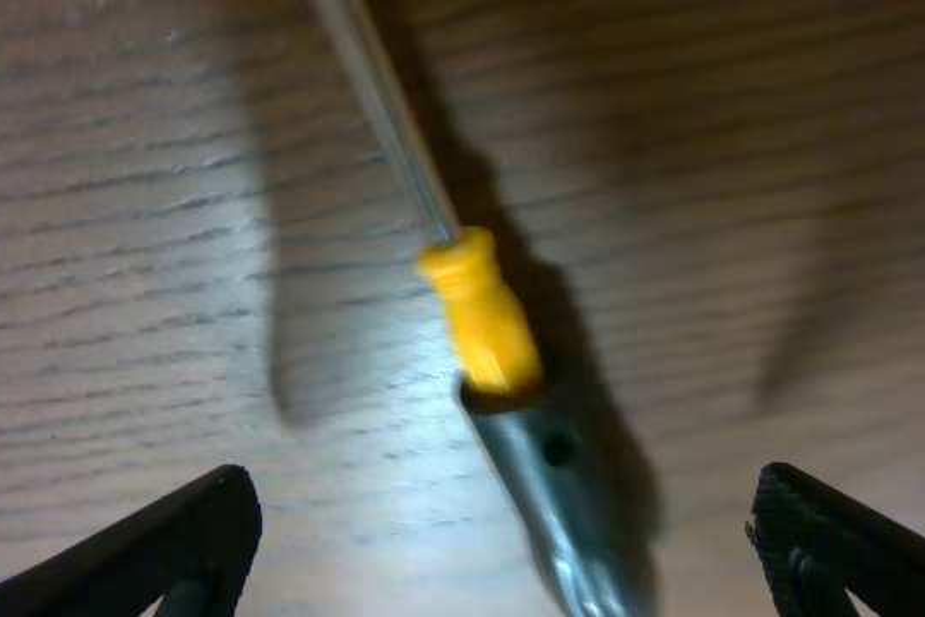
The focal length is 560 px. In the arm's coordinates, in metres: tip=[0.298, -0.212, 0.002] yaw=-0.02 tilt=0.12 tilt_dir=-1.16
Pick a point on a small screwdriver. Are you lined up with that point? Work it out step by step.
Small screwdriver: pixel (513, 393)
Where the gripper would land: (493, 498)
Error right in the image ≈ 0.003 m
Error up in the image ≈ 0.023 m
Image right, in the arm's axes = (cos(yaw), sin(yaw)) = (cos(-0.02), sin(-0.02)) = (1.000, -0.020)
Image up, in the arm's axes = (-sin(yaw), cos(yaw)) = (0.020, 1.000)
Move = error right × image right + error up × image up = 0.003 × (1.000, -0.020) + 0.023 × (0.020, 1.000) = (0.003, 0.023) m
Target = tip + move = (0.298, -0.212) + (0.003, 0.023) = (0.301, -0.189) m
Length of the move = √(0.003² + 0.023²) = 0.023 m
Lined up (within 0.02 m)? 0.023 ≥ 0.02, so no
